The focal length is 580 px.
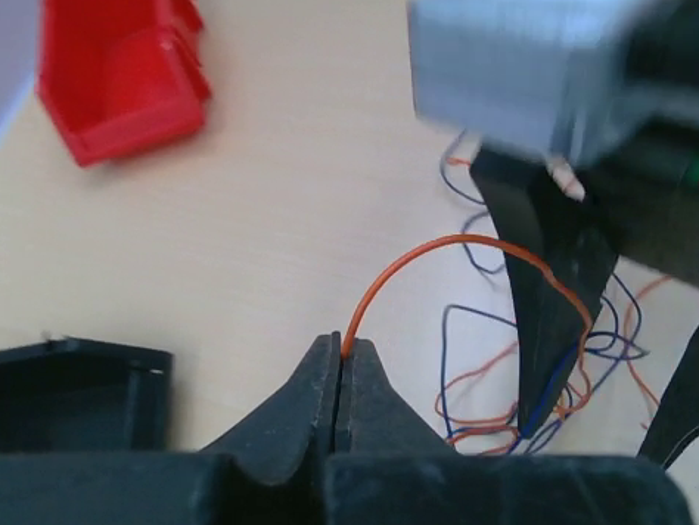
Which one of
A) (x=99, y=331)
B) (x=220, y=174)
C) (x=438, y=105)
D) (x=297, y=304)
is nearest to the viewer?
(x=438, y=105)

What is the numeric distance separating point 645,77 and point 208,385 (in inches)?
14.68

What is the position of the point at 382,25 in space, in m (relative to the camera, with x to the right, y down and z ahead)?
(0.030, -0.210, 0.517)

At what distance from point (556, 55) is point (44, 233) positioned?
0.52 metres

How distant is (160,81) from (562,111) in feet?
1.71

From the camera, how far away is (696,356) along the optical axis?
6.05 inches

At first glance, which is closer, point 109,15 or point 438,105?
point 438,105

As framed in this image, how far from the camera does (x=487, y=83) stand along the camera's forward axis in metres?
0.10

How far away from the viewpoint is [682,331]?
35.1 centimetres

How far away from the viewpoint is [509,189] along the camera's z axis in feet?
0.52

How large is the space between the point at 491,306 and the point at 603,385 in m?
0.09

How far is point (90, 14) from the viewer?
553 millimetres

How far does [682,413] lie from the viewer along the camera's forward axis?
164 mm

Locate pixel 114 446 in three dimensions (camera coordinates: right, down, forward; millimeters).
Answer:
(-168, 132, 412)

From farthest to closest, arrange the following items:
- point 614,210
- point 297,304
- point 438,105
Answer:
point 297,304, point 614,210, point 438,105

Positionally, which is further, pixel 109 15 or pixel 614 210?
pixel 109 15

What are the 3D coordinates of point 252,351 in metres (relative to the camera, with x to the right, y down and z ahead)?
(-0.070, 0.065, 0.418)

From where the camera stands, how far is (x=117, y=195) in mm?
511

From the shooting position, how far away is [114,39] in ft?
1.90

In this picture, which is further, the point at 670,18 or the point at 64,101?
the point at 64,101

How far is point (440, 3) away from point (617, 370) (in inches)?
12.26

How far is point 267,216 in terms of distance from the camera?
1.520ft

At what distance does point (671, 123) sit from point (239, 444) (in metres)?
0.12
